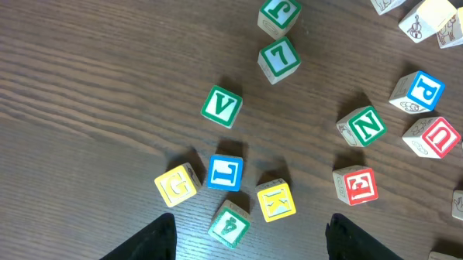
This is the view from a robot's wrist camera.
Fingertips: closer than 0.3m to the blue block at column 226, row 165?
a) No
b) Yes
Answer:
b
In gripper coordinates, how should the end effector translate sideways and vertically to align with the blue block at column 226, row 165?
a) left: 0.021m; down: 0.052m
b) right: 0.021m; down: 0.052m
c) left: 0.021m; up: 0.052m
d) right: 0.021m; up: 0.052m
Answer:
a
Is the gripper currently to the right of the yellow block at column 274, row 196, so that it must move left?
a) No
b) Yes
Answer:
a
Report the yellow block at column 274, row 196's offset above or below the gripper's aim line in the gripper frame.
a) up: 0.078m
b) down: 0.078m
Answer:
b
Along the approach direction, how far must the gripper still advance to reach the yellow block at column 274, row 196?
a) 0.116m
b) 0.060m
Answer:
a
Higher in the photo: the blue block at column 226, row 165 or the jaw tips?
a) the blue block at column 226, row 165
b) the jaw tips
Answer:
a
